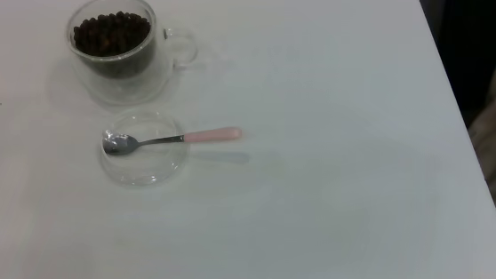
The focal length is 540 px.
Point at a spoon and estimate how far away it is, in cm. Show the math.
Location: (116, 143)
Endpoints: (103, 145), (239, 137)
Span in pixels = √((239 − 103)² + (145 − 137)²) = 136 px
Physical span ≈ 13.6 cm
Distance from the camera = focal length × physical span / span in pixels = 540 × 13.6 / 136 = 54.0 cm
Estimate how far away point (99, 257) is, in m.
0.489
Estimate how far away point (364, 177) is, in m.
0.529
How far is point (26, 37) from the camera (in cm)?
60.4
